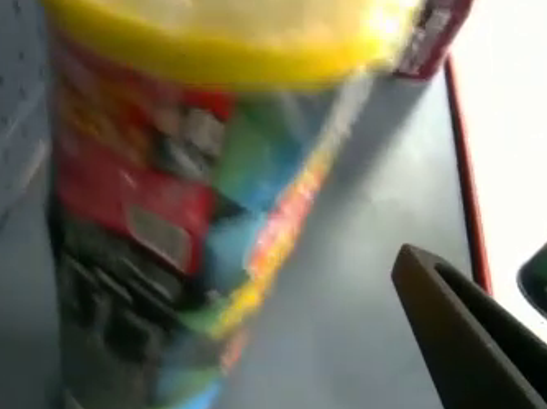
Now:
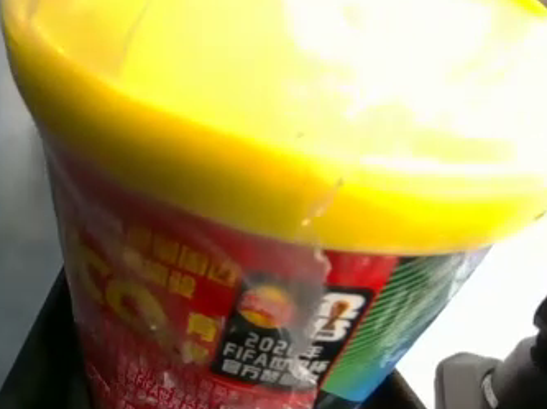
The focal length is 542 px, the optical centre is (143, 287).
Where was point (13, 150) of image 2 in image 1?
hidden
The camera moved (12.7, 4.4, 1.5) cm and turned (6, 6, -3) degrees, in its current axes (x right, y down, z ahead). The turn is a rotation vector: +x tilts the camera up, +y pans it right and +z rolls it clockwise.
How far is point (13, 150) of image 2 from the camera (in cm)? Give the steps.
In image 1: hidden, so can't triangulate
Depth ≈ 37.9 cm
